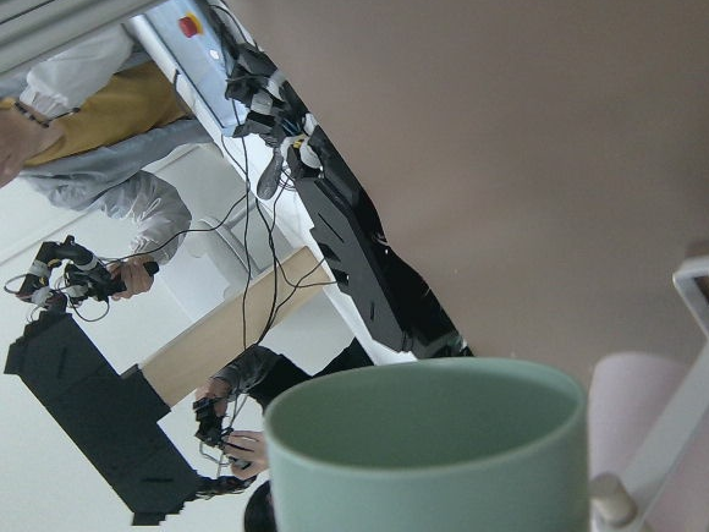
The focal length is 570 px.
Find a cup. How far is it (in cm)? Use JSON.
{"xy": [433, 445], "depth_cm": 18.4}
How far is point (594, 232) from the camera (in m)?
0.391
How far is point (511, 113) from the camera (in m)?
0.381
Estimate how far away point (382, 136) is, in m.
0.517
